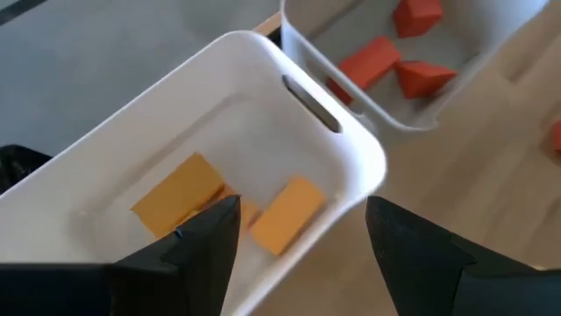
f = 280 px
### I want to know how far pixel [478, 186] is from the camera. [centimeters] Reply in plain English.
Pixel [478, 186] has a depth from the camera of 25.6 centimeters.

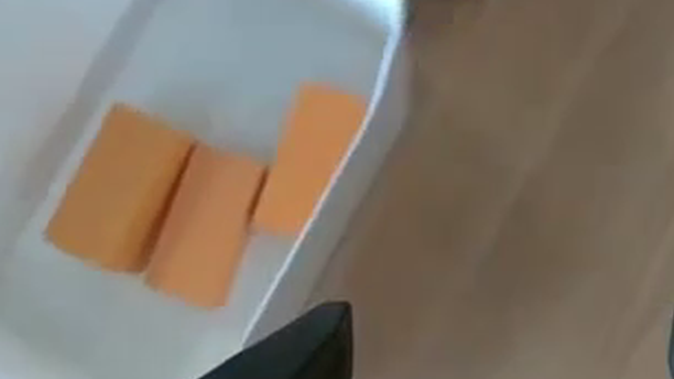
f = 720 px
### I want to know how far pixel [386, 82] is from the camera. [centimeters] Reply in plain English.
Pixel [386, 82] has a depth from the camera of 23.3 centimeters.

